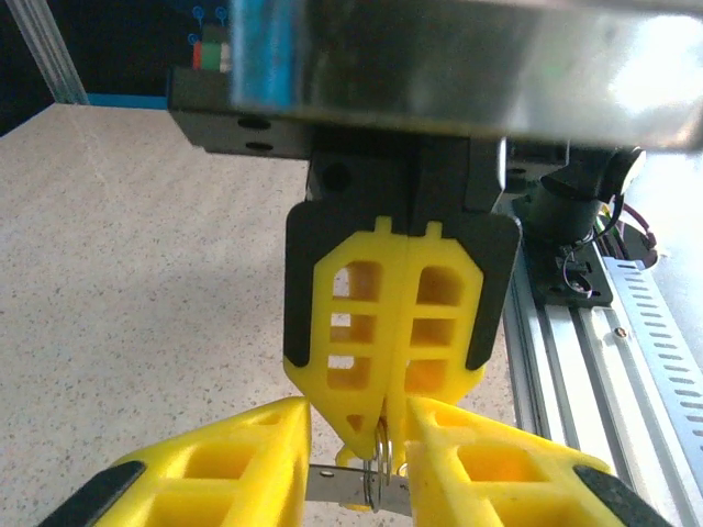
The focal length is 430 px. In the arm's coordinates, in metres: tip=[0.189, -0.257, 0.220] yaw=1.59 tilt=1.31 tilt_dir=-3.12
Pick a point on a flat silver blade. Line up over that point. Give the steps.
Flat silver blade: pixel (330, 483)
Going straight down, the gripper lands at: (357, 459)
Offset right in the picture ≈ -0.008 m
Offset up in the picture ≈ 0.002 m
Picture right, in the arm's axes = (cos(yaw), sin(yaw)) = (cos(1.59), sin(1.59)) = (-0.019, 1.000)
Picture up, in the arm's axes = (-sin(yaw), cos(yaw)) = (-1.000, -0.019)
Move = offset right × picture right + offset up × picture up = -0.008 × (-0.019, 1.000) + 0.002 × (-1.000, -0.019) = (-0.002, -0.008) m
Goal = tip + move = (0.189, -0.257) + (-0.002, -0.008) = (0.187, -0.265) m
Distance to move = √((-0.002)² + (-0.008)²) = 0.008 m
Lined up to begin with (within 0.02 m)? 0.008 < 0.02, so yes
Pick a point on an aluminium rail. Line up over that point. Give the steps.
Aluminium rail: pixel (607, 387)
Going straight down, the gripper lands at: (357, 459)
Offset right in the picture ≈ 0.193 m
Offset up in the picture ≈ 0.138 m
Picture right, in the arm's axes = (cos(yaw), sin(yaw)) = (cos(1.59), sin(1.59)) = (-0.019, 1.000)
Picture up, in the arm's axes = (-sin(yaw), cos(yaw)) = (-1.000, -0.019)
Move = offset right × picture right + offset up × picture up = 0.193 × (-0.019, 1.000) + 0.138 × (-1.000, -0.019) = (-0.142, 0.190) m
Goal = tip + move = (0.189, -0.257) + (-0.142, 0.190) = (0.047, -0.067) m
Distance to move = √((-0.142)² + 0.190²) = 0.237 m
Lined up to begin with (within 0.02 m)? 0.237 ≥ 0.02, so no
